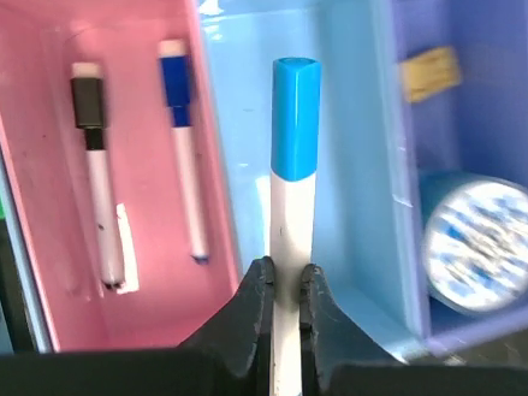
With focus locked on the round blue-white disc, does the blue cap near x=296, y=123 sit in front of the focus or behind the focus?
[1] in front of the focus [2] behind the focus
[1]
Would 'it's to the right of the round blue-white disc' be a correct hint for locating the blue cap near x=296, y=123 in this photo?
[1] no [2] yes
[1]
In a left-right mirrored copy of this photo, which side shows the pink bin near x=33, y=159, right or left?
[1] right [2] left
[1]
Which way does the round blue-white disc slide in the picture if it's pulled toward the blue cap near x=296, y=123, right or left?
[1] left [2] right
[1]
For a time-of-flight sensor at the lens, would the blue cap near x=296, y=123 or the round blue-white disc return its echo earlier? Pick the blue cap near x=296, y=123 or the round blue-white disc.
[1] the round blue-white disc [2] the blue cap
[2]
If the round blue-white disc rested centered on top of the blue cap near x=296, y=123, would it hide the blue cap near x=296, y=123 from a camera looking straight down?
[1] yes [2] no
[1]
